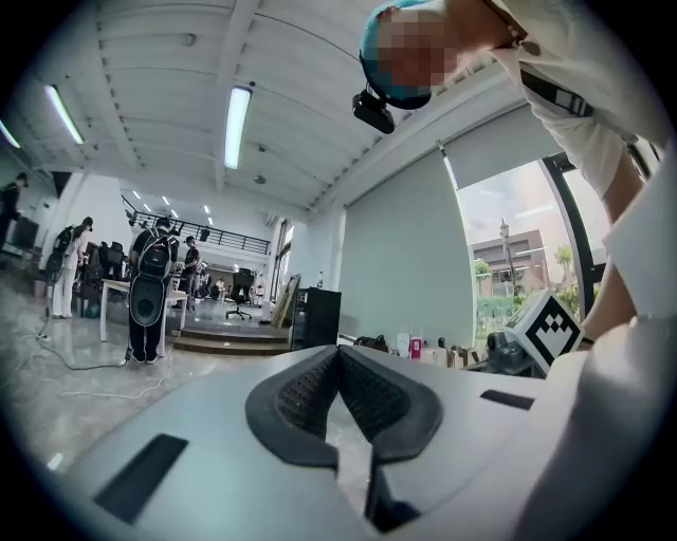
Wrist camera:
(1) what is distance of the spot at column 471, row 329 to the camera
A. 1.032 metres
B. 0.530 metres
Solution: A
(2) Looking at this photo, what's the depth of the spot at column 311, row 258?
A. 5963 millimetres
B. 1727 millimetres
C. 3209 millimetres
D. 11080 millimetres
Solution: C
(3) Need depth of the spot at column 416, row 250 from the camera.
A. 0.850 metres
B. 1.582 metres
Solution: B
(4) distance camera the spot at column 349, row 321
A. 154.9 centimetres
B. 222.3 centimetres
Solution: B
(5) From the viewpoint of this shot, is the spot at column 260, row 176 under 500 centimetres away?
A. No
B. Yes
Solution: B
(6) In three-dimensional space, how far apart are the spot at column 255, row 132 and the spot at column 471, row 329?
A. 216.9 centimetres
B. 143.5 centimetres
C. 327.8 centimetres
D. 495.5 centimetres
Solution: C
